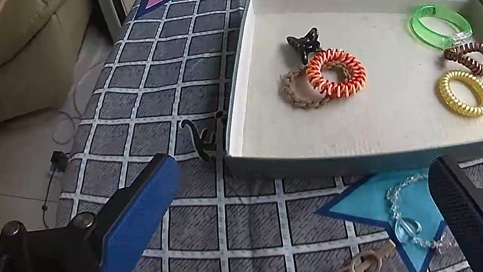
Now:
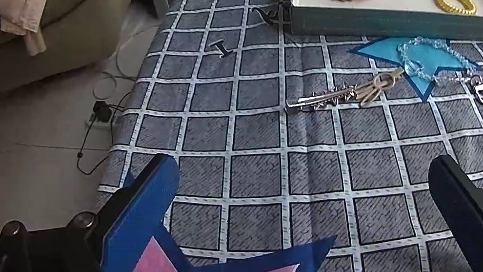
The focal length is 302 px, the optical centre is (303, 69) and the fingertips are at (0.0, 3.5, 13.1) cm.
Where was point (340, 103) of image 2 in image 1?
out of view
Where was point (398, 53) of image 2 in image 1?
[387, 206]
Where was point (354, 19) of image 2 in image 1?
[323, 166]
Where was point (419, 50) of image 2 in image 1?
[416, 195]
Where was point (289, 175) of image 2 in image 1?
out of view
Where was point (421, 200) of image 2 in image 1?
out of view
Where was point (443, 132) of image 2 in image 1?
out of view
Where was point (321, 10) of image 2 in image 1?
[272, 160]
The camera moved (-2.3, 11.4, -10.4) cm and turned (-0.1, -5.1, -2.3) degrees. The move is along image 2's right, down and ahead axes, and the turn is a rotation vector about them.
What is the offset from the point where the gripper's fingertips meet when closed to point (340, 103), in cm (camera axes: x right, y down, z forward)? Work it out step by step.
Same point in image 1: out of view, so can't triangulate
Estimated depth ≈ 24.9 cm
Right of the camera = (x - centre x) × depth / focal length = (340 - 303) × 24.9 / 302 = 3.1 cm
Down from the camera = (y - centre y) × depth / focal length = (103 - 69) × 24.9 / 302 = 2.8 cm
Offset = (right, down, depth) - fingertips = (3.1, 2.8, 24.9) - (0.0, 3.5, 13.1) = (3.1, -0.7, 11.8) cm
Would the fingertips close on that exact spot? no
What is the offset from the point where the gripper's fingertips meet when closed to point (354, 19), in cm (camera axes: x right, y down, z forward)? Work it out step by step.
Same point in image 1: (323, 166)
Lens distortion: small
Corrected for the turn = (323, 166) rotated by (0.1, 5.1, 2.3) degrees = (346, 168)
Parallax in y = 168 - 19 = 149 px
Pixels from centre = 168 - 69 = 99 px
Depth = (focal length × move down - pixels from centre × move ahead) / parallax = (302 × 11.4 - 99 × (-10.4)) / 149 = (3442.8 - (-1029.6)) / 149 = 4472.4 / 149 = 30.0 cm
Right of the camera ≈ 5.2 cm
Down from the camera ≈ -5.1 cm
Offset = (right, down, depth) - fingertips = (5.2, -5.1, 30.0) - (0.0, 3.5, 13.1) = (5.2, -8.6, 16.9) cm
Would the fingertips close on that exact spot? no
